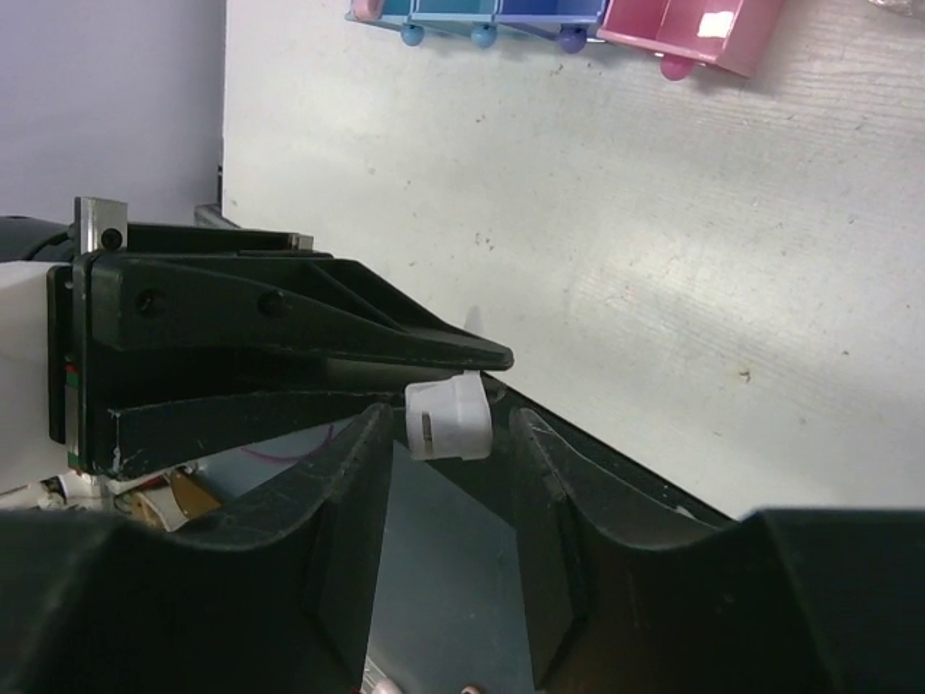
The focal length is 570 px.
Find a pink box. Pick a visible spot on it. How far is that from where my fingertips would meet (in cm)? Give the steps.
Where the fingertips would meet: at (448, 416), depth: about 14.9 cm
Pink box: at (656, 25), depth: about 36.9 cm
Ahead = object depth - fingertip depth = 36.9 - 14.9 = 22.0 cm
Right of the fingertips: about 13.2 cm
Down from the fingertips: about -22.8 cm
Total distance = sqrt(ahead^2 + right^2 + down^2) = sqrt(22.0^2 + 13.2^2 + (-22.8)^2) = 34.3 cm
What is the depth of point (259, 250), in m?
0.204
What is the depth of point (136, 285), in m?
0.140
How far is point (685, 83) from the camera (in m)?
0.374
